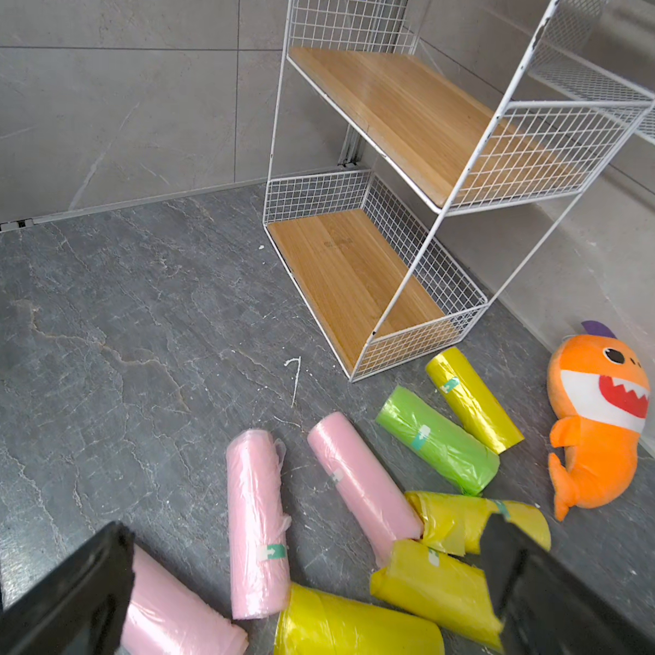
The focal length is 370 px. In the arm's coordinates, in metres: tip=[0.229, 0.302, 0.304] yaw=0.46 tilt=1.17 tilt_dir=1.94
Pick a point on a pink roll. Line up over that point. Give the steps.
Pink roll: pixel (374, 499)
Going straight down, the gripper lands at: (251, 617)
Error right in the picture ≈ 0.106 m
Error up in the picture ≈ 0.088 m
Picture right, in the arm's axes = (cos(yaw), sin(yaw)) = (cos(0.46), sin(0.46)) = (0.896, 0.444)
Picture up, in the arm's axes = (-sin(yaw), cos(yaw)) = (-0.444, 0.896)
Move = error right × picture right + error up × picture up = 0.106 × (0.896, 0.444) + 0.088 × (-0.444, 0.896) = (0.056, 0.126) m
Goal = tip + move = (0.229, 0.302) + (0.056, 0.126) = (0.285, 0.428) m
Distance to move = √(0.056² + 0.126²) = 0.138 m
Lined up before moving (within 0.02 m)? 0.138 ≥ 0.02, so no
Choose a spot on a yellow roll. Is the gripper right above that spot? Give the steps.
Yellow roll: pixel (472, 401)
Going straight down, the gripper lands at: (251, 617)
Error right in the picture ≈ 0.242 m
Error up in the picture ≈ 0.203 m
Picture right, in the arm's axes = (cos(yaw), sin(yaw)) = (cos(0.46), sin(0.46)) = (0.896, 0.444)
Picture up, in the arm's axes = (-sin(yaw), cos(yaw)) = (-0.444, 0.896)
Move = error right × picture right + error up × picture up = 0.242 × (0.896, 0.444) + 0.203 × (-0.444, 0.896) = (0.127, 0.289) m
Goal = tip + move = (0.229, 0.302) + (0.127, 0.289) = (0.356, 0.591) m
Distance to move = √(0.127² + 0.289²) = 0.316 m
Lined up (within 0.02 m)? 0.316 ≥ 0.02, so no
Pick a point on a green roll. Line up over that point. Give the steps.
Green roll: pixel (458, 456)
Going straight down, the gripper lands at: (251, 617)
Error right in the picture ≈ 0.205 m
Error up in the picture ≈ 0.136 m
Picture right, in the arm's axes = (cos(yaw), sin(yaw)) = (cos(0.46), sin(0.46)) = (0.896, 0.444)
Picture up, in the arm's axes = (-sin(yaw), cos(yaw)) = (-0.444, 0.896)
Move = error right × picture right + error up × picture up = 0.205 × (0.896, 0.444) + 0.136 × (-0.444, 0.896) = (0.123, 0.213) m
Goal = tip + move = (0.229, 0.302) + (0.123, 0.213) = (0.352, 0.515) m
Distance to move = √(0.123² + 0.213²) = 0.246 m
Lined up before moving (within 0.02 m)? 0.246 ≥ 0.02, so no
